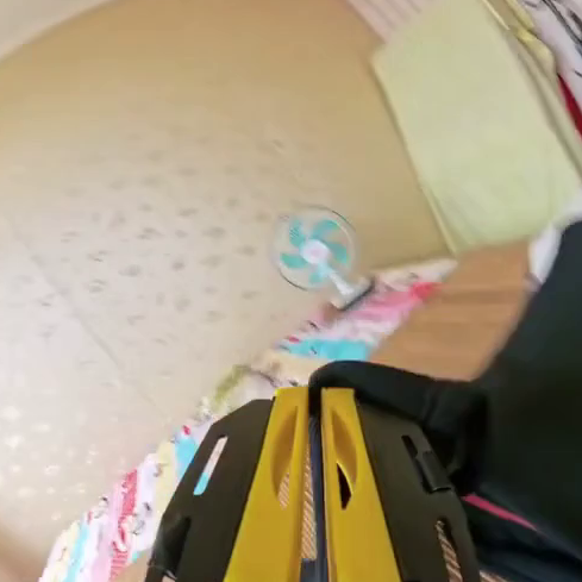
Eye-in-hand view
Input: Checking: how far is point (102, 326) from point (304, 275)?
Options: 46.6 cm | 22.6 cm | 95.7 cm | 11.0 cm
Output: 95.7 cm
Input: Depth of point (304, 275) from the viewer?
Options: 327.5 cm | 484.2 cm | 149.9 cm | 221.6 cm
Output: 149.9 cm
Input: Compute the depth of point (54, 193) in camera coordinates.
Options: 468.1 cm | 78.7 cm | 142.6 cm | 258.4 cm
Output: 142.6 cm
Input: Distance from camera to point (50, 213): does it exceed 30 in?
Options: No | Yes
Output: Yes
